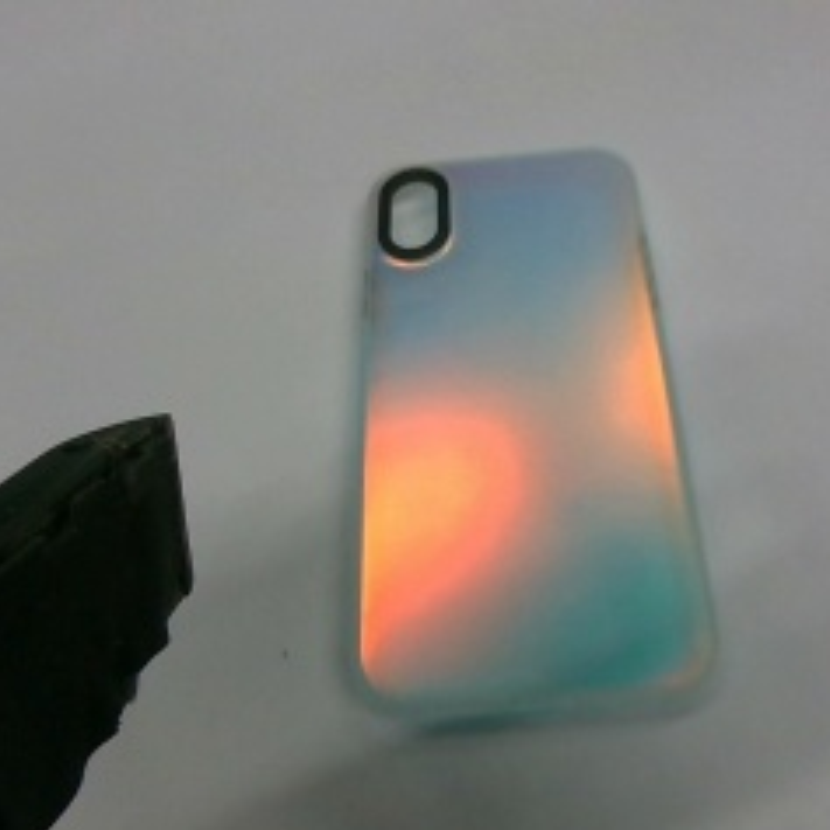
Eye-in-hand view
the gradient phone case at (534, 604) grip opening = 74 mm
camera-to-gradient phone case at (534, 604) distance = 166 mm
